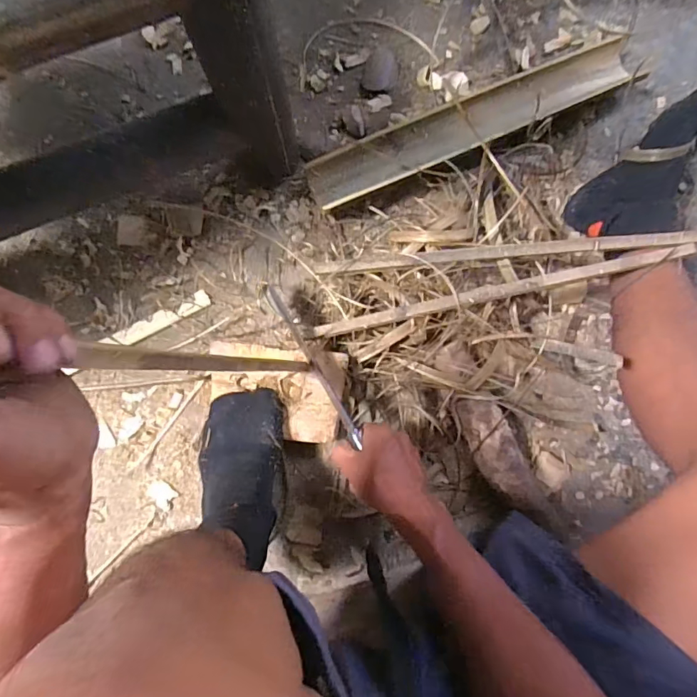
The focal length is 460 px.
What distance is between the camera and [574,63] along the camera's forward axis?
0.633 m

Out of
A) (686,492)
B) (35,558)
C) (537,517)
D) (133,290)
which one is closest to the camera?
(35,558)

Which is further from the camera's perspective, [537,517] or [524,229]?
[524,229]

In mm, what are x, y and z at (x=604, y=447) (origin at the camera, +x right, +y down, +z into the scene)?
(346, 133, 626)

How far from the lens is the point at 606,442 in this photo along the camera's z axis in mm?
626

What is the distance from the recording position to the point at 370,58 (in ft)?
2.114

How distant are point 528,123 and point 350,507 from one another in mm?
530

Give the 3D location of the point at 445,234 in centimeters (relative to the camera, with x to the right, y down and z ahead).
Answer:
(12.4, -14.5, 59.0)

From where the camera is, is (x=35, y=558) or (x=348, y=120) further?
(x=348, y=120)

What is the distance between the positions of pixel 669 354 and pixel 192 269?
56.4cm

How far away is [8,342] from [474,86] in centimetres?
65.5

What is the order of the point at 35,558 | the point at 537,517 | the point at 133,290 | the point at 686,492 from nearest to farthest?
1. the point at 35,558
2. the point at 686,492
3. the point at 537,517
4. the point at 133,290

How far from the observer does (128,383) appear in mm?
611

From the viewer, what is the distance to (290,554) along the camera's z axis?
0.586 metres

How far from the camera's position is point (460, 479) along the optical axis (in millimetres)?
598

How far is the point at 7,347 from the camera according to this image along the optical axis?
0.193 metres

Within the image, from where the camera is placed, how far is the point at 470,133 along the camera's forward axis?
599mm

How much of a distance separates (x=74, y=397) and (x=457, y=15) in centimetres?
71.0

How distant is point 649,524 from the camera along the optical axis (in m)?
0.424

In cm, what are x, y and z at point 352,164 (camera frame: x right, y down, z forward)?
(0.5, -24.3, 61.4)

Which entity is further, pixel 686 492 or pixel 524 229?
pixel 524 229

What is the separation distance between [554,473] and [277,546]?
37.3 centimetres

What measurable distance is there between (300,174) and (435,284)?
231 mm
